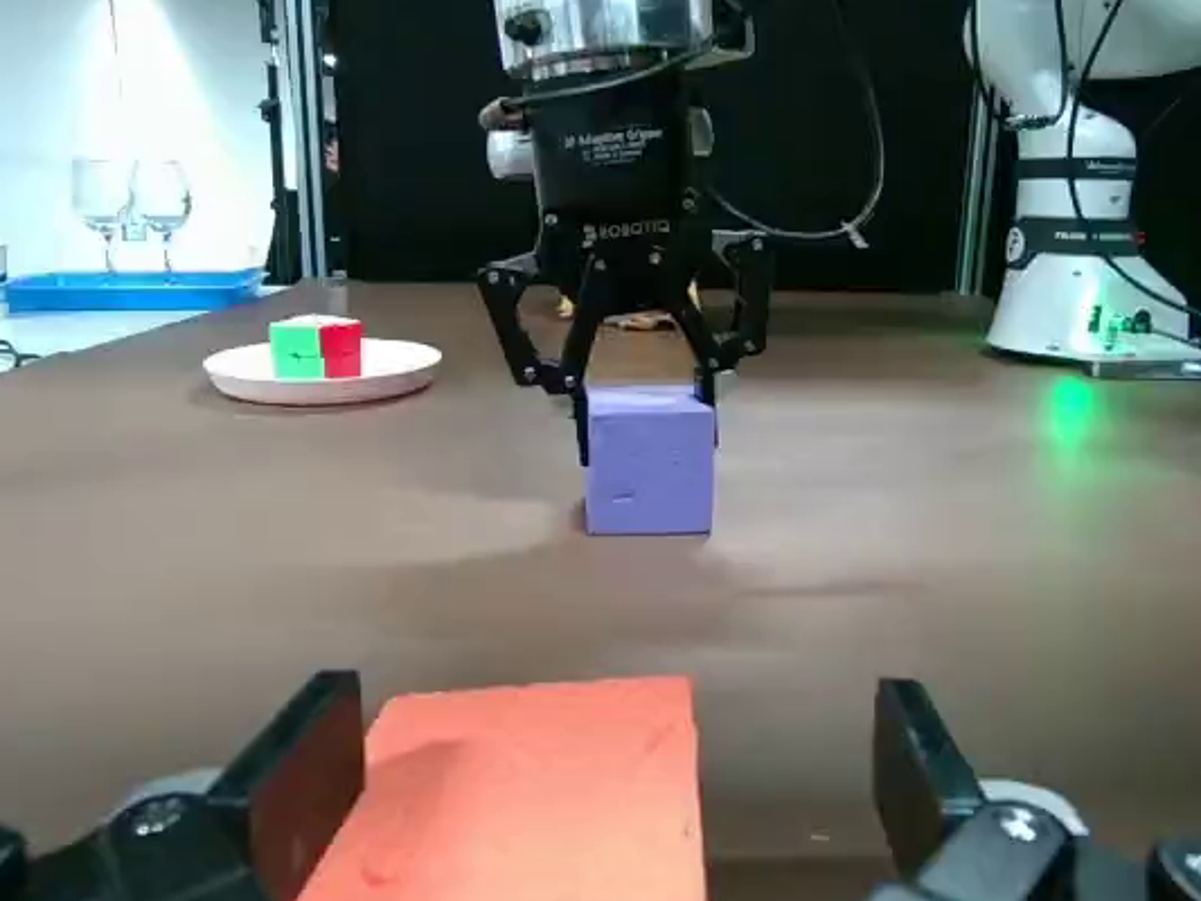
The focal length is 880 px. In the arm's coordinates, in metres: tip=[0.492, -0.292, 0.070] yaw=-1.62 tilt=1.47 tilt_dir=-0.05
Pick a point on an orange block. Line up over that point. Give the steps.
Orange block: at (523, 814)
Where the gripper would land: (624, 730)
Offset right in the image ≈ -0.015 m
Offset up in the image ≈ -0.022 m
Image right, in the arm's axes = (cos(yaw), sin(yaw)) = (cos(-1.62), sin(-1.62)) = (-0.049, -0.999)
Image up, in the arm's axes = (-sin(yaw), cos(yaw)) = (0.999, -0.049)
Move = offset right × image right + offset up × image up = -0.015 × (-0.049, -0.999) + (-0.022) × (0.999, -0.049) = (-0.021, 0.016) m
Target = tip + move = (0.492, -0.292) + (-0.021, 0.016) = (0.471, -0.276) m
Distance to move = √((-0.021)² + 0.016²) = 0.026 m
Lined up to begin with (within 0.02 m)? 0.026 ≥ 0.02, so no
